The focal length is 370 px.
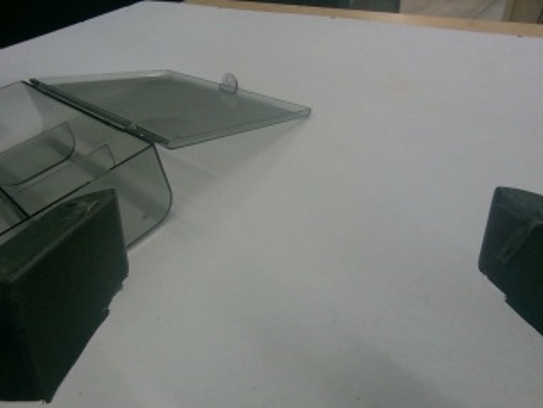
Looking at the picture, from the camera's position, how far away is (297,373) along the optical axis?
13.1 cm

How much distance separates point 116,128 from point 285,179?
0.324 ft

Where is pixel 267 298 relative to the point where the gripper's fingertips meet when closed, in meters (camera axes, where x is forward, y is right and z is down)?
(0.045, -0.012, 0.034)

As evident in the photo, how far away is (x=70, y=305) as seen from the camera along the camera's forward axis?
6.6 cm

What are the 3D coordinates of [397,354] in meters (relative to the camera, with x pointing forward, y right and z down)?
(0.131, 0.045, 0.054)

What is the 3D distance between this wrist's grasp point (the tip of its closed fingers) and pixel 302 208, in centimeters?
8.5

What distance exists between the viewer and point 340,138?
0.244 m

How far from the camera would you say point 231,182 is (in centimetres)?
22.3

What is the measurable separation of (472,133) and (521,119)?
3.6 centimetres

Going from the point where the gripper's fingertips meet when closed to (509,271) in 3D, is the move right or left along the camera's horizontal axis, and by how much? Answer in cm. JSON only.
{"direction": "right", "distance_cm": 4.0}

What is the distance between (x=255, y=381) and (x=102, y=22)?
24.18 inches

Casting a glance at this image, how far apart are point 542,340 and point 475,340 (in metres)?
0.022

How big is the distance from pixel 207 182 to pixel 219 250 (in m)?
0.058

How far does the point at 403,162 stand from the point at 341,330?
0.378ft

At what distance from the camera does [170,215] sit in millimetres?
207

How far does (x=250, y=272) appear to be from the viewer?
16.9 centimetres

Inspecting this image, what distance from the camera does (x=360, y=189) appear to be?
202mm

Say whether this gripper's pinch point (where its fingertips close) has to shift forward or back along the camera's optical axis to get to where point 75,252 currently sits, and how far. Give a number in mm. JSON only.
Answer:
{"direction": "back", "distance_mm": 44}

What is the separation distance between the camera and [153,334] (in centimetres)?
15.1

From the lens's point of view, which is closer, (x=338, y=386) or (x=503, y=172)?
(x=338, y=386)

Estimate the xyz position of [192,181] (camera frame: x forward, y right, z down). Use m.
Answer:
(0.228, -0.049, -0.014)

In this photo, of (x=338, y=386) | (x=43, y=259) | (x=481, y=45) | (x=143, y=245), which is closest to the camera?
(x=43, y=259)

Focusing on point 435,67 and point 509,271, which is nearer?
point 509,271

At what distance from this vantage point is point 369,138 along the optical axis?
0.784 ft

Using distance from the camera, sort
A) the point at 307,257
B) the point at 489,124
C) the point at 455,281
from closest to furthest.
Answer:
1. the point at 455,281
2. the point at 307,257
3. the point at 489,124

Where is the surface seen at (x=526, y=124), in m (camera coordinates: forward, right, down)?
(0.227, 0.160, -0.049)

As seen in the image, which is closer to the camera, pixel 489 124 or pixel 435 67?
pixel 489 124
